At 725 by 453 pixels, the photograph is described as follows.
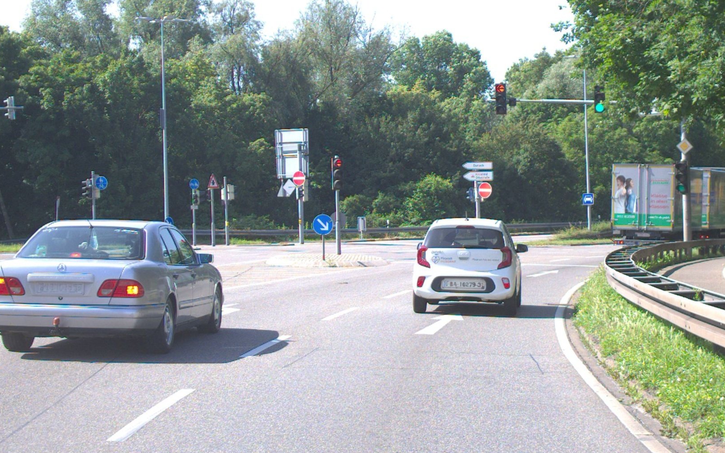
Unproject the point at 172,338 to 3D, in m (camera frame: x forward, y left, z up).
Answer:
(15.86, 1.97, -1.15)

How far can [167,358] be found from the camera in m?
15.7

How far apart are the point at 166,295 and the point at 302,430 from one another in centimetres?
453

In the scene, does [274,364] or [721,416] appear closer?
[721,416]

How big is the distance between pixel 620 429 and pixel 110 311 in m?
5.71

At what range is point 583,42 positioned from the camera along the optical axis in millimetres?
32342

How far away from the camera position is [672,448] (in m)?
10.5

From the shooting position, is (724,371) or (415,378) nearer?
(724,371)

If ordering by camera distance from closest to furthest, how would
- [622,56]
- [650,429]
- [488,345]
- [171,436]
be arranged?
[171,436] → [650,429] → [488,345] → [622,56]

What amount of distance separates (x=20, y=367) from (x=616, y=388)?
5905 millimetres

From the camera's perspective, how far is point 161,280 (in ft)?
50.5

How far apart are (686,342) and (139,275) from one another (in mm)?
5577

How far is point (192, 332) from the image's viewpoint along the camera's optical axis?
55.1 feet

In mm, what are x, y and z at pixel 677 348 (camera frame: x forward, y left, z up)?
(14837, -3061, -1175)

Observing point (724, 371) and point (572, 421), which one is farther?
point (724, 371)

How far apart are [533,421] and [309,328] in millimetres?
9737

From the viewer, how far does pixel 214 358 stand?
54.6 ft

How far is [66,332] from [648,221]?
48.0 meters

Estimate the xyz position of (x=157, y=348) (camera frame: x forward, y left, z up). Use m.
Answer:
(15.64, 2.09, -1.24)

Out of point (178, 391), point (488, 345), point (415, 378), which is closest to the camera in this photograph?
point (178, 391)

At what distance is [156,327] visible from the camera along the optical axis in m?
15.2

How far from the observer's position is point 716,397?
37.4 ft

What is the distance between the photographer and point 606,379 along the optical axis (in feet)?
49.6
